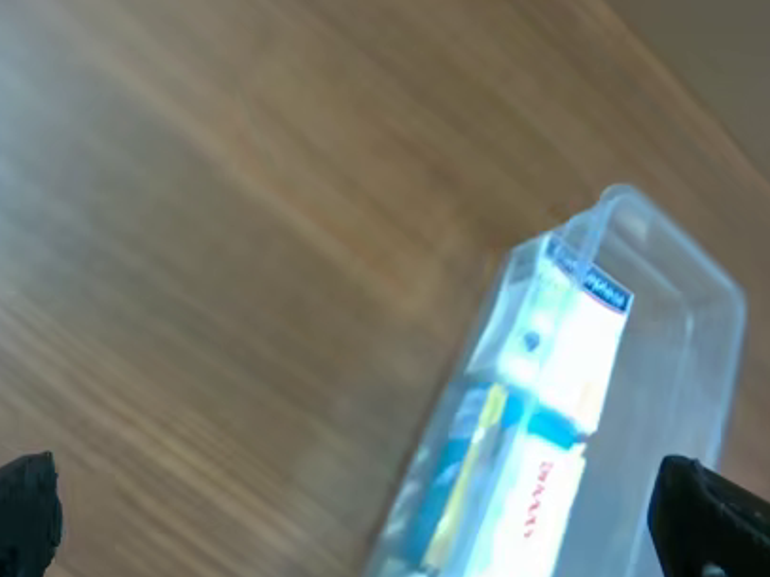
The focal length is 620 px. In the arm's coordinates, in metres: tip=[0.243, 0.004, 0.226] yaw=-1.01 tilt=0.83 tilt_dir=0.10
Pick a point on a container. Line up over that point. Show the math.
Container: pixel (587, 392)
Where the gripper would land: (143, 447)
Error right in the picture ~ 0.255 m
Error up in the picture ~ 0.034 m
Picture right, in the arm's axes = (cos(yaw), sin(yaw)) = (cos(-1.01), sin(-1.01)) = (0.532, -0.847)
Picture up, in the arm's axes = (-sin(yaw), cos(yaw)) = (0.847, 0.532)
Move = error right * picture right + error up * picture up = 0.255 * (0.532, -0.847) + 0.034 * (0.847, 0.532) = (0.164, -0.198) m
New position = tip + move = (0.243, 0.004) + (0.164, -0.198) = (0.407, -0.194) m
Distance to move = sqrt(0.164**2 + (-0.198)**2) = 0.257 m
Lined up to begin with (within 0.02 m)? 0.257 >= 0.02, so no
